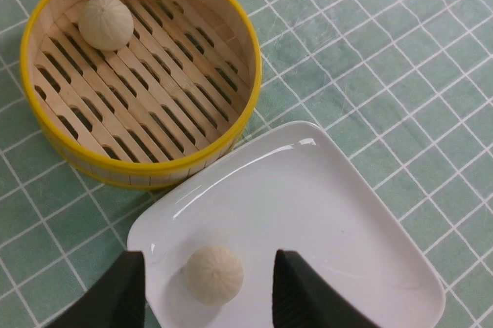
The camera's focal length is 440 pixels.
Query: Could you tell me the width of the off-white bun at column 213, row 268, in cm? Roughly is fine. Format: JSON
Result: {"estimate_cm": 5}
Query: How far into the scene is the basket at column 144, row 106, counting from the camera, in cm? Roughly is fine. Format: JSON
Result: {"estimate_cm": 44}
